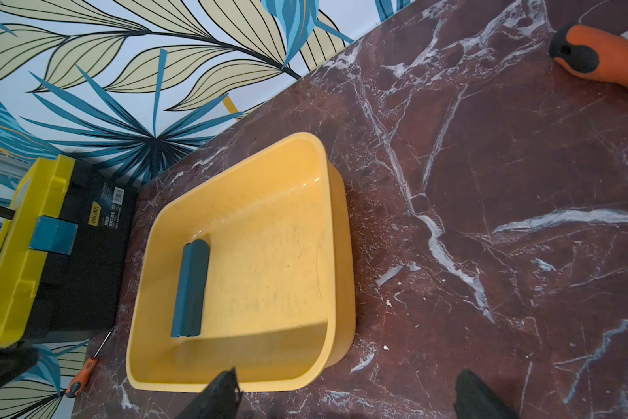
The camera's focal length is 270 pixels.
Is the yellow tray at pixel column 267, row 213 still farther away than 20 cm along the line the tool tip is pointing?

Yes

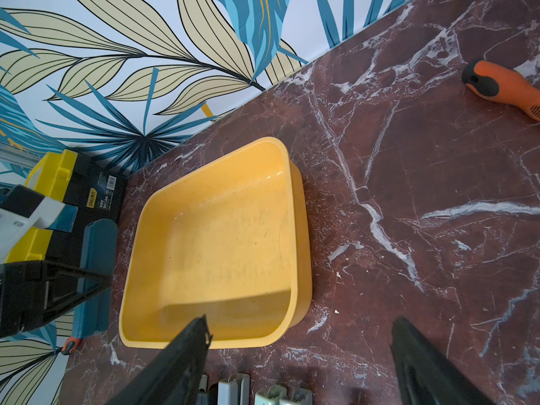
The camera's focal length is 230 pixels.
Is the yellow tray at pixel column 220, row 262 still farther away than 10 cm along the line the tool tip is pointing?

Yes

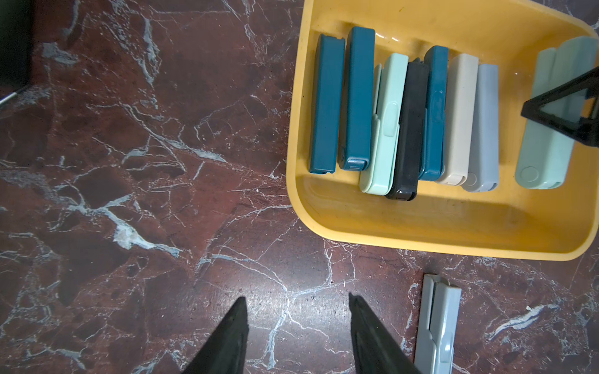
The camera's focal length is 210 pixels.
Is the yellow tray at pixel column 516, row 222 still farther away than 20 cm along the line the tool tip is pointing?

No

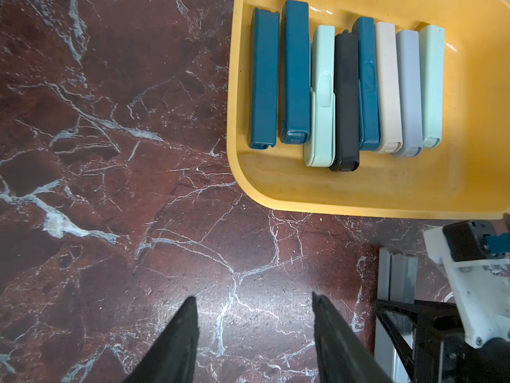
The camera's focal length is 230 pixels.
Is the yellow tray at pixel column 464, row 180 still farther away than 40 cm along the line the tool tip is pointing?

No

